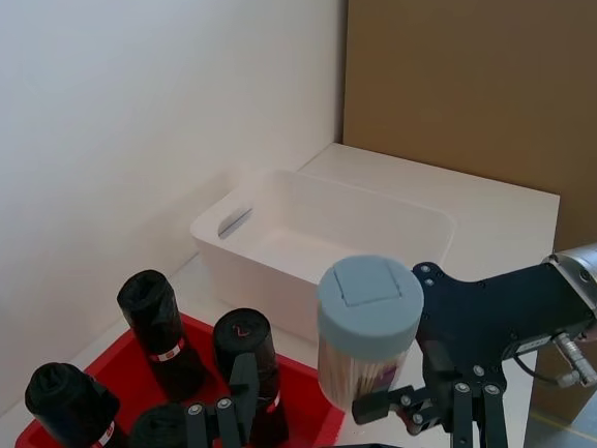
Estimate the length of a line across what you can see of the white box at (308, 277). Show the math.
Actual size ≈ 22.2 cm
Edges: (292, 332), (336, 182)
Apparent size = √((336 − 292)² + (332 − 182)²) = 156 px
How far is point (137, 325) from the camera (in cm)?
34.9
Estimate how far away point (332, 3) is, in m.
0.806
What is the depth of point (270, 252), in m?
0.649
